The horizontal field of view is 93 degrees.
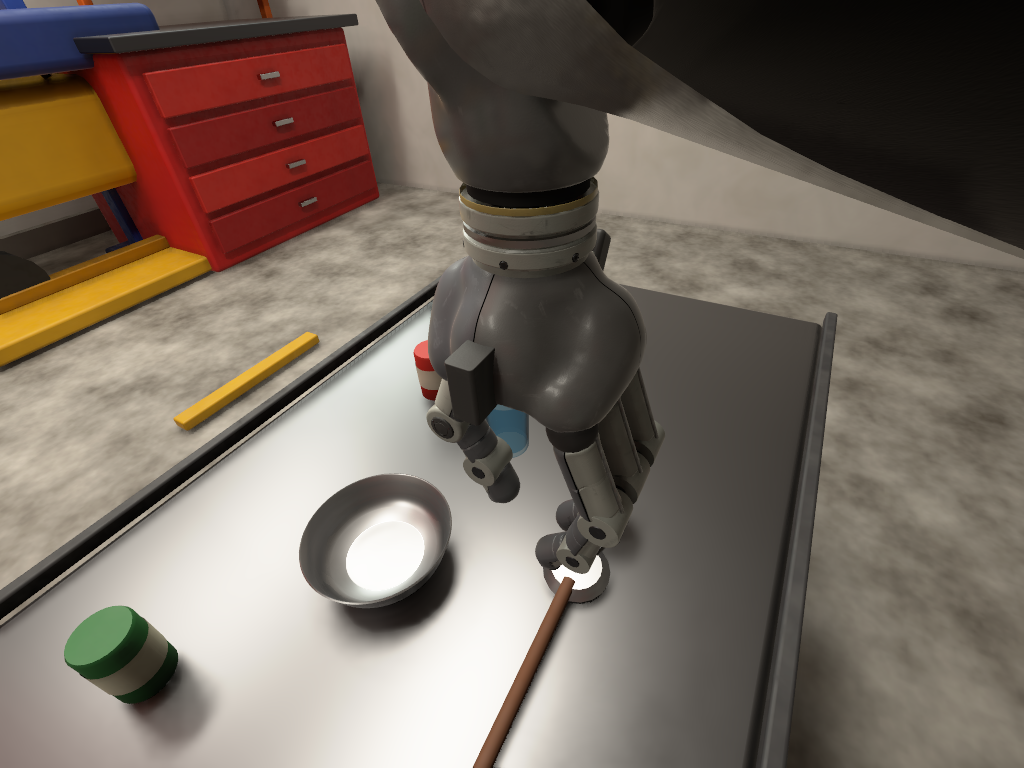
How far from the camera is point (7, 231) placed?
3.657 m

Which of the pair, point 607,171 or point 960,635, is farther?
point 607,171

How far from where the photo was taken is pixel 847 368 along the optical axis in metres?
2.197

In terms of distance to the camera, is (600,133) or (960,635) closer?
(600,133)

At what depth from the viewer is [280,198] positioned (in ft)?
11.513

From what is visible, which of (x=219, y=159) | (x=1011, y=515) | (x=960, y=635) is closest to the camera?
(x=960, y=635)

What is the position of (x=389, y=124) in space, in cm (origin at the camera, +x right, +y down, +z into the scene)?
(-108.4, -229.7, 433.4)

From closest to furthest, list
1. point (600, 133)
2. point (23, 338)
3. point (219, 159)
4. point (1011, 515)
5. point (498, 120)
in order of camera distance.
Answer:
point (498, 120), point (600, 133), point (1011, 515), point (23, 338), point (219, 159)

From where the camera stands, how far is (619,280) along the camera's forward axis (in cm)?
295.5

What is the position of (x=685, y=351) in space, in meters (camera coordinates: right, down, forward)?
(0.329, -0.062, 0.929)

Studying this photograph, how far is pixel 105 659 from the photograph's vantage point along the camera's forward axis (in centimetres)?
45.5

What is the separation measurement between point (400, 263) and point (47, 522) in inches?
87.52

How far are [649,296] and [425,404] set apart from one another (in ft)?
1.871

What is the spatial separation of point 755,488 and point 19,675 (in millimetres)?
898

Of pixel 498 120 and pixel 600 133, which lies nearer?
pixel 498 120

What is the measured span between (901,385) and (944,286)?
3.600 ft

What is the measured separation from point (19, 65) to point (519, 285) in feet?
11.918

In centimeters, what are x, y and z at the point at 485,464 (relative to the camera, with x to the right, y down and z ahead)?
(-1.8, 5.3, 32.5)

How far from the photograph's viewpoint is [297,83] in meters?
3.383

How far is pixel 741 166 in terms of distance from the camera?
124.99 inches

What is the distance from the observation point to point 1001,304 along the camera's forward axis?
2536 millimetres

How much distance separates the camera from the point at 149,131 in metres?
2.773

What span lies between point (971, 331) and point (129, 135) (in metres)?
4.672
